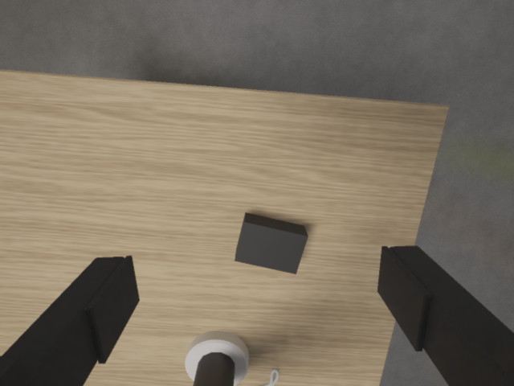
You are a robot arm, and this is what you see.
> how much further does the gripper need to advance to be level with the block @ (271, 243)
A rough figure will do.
about 9 inches
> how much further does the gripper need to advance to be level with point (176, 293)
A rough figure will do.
about 10 inches
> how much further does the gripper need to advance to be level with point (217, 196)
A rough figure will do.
about 10 inches
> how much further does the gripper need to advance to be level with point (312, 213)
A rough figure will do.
about 10 inches
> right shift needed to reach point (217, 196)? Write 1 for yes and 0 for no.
0
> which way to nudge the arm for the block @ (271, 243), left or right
right
